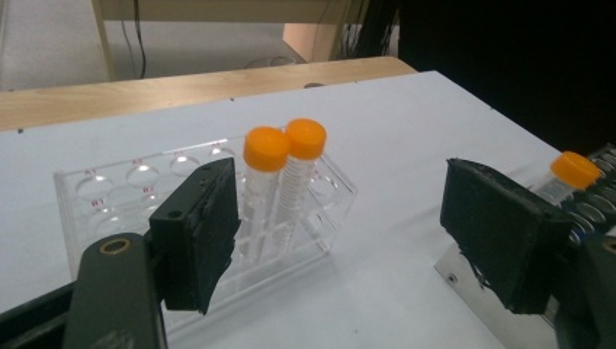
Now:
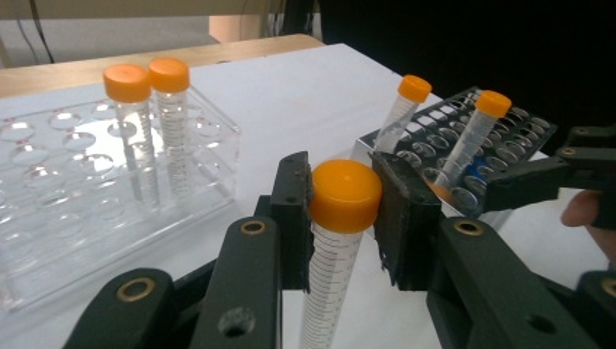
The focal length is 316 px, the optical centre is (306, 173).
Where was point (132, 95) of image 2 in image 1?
[270, 164]
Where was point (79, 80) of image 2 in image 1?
[179, 97]
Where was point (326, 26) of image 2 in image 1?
[405, 44]
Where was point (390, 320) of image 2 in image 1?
out of view
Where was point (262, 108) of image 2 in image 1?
[355, 143]
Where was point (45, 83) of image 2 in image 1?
[151, 98]
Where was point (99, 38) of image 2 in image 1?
[183, 38]
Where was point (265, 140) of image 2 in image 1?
[359, 182]
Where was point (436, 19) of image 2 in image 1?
[535, 44]
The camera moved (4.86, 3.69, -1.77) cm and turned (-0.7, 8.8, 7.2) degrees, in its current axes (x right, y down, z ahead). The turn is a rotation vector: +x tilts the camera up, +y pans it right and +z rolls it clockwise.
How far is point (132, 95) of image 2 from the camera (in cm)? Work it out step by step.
In image 1: (270, 164)
Lens distortion: small
With the camera's turn undone = (270, 164) rotated by (0.7, -8.8, -7.2) degrees = (219, 168)
Disparity in x = 219 - 132 = 87 px
Pixels from centre = 219 - 306 = -87 px
Depth = (focal length * move right - pixels from centre * move ahead) / disparity = (316 * 4.86 - (-87) * (-1.77)) / 87 = (1535.76 - 153.99) / 87 = 1381.77 / 87 = 15.9 cm
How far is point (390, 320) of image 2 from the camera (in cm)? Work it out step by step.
In image 1: out of view, so can't triangulate
Depth by eye ~ 21.9 cm
